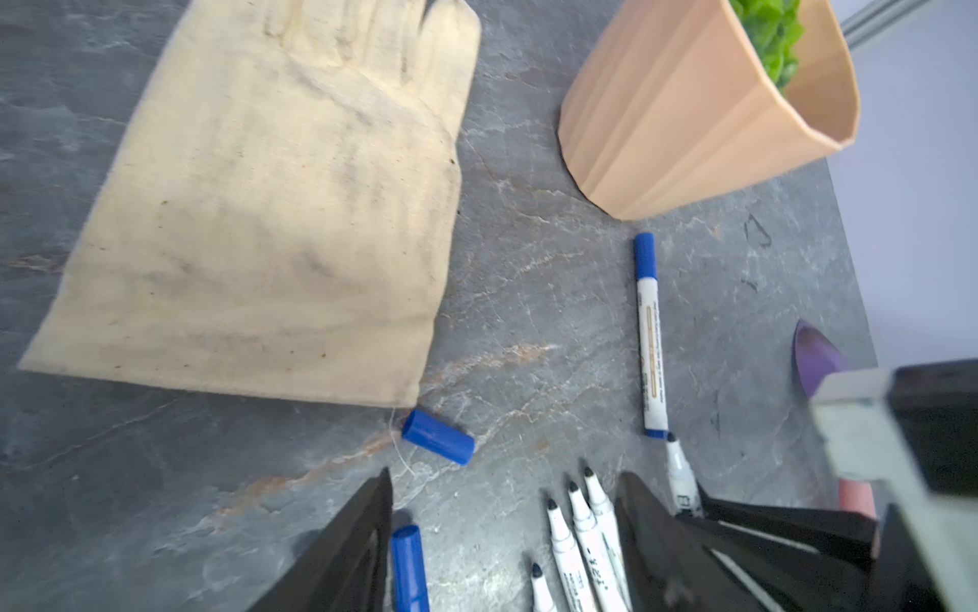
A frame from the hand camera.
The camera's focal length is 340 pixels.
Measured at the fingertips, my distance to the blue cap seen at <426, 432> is 72 mm.
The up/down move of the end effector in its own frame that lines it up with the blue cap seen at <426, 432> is 34 mm down.
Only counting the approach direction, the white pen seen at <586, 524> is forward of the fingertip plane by 56 mm.
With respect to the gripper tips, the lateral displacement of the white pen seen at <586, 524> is 51 mm right.
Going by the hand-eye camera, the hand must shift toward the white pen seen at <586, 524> down.
